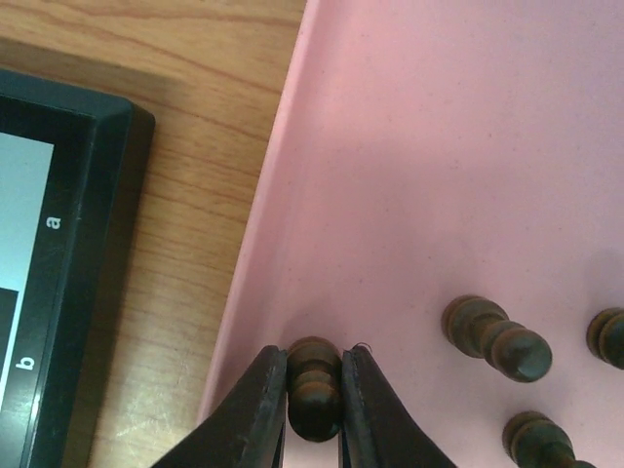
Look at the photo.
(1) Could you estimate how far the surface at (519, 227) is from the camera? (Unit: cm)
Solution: Maybe 10.1 cm.
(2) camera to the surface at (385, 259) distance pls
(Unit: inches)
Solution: It's about 3.9 in away.
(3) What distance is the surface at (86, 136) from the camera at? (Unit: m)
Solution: 0.082 m or so.
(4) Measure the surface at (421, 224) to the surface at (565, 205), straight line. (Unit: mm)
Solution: About 39 mm.
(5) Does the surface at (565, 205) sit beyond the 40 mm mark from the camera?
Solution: yes
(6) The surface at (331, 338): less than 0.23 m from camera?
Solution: yes
